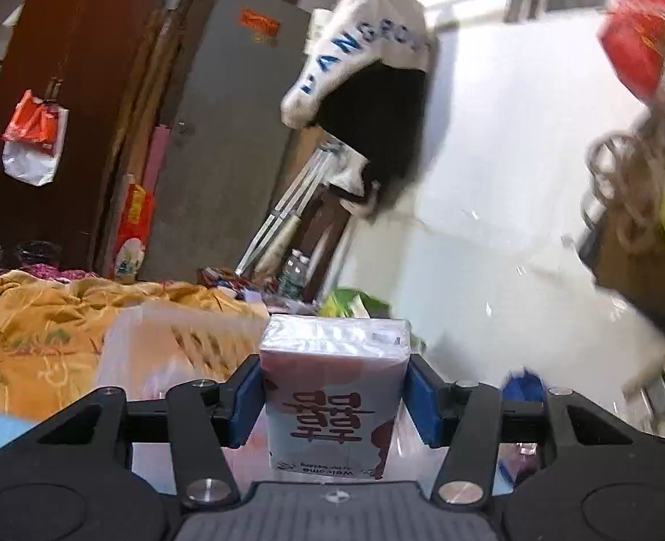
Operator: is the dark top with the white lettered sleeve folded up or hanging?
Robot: it's hanging up against the wall.
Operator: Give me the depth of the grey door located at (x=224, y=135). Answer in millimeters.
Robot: 2485 mm
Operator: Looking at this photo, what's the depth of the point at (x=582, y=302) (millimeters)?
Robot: 752 mm
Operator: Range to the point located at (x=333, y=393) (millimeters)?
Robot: 136 mm
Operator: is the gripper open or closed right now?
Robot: closed around a small pack
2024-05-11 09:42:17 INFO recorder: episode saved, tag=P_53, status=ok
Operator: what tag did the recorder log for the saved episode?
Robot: P_53
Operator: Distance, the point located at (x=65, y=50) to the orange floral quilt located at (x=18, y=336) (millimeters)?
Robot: 1706 mm
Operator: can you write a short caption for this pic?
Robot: a black gripper with blue pads holds up a small printed pack in a cluttered room.
